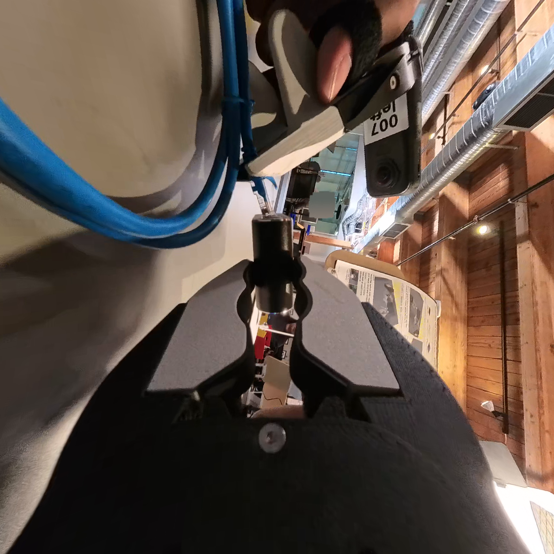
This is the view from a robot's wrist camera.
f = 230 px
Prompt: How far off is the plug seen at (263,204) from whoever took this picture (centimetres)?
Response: 13.3cm.

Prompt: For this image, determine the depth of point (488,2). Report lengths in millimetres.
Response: 3179mm.

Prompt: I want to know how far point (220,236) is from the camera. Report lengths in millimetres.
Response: 184mm.

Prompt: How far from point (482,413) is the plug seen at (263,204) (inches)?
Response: 154.8in.

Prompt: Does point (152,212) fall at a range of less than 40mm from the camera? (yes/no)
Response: No.

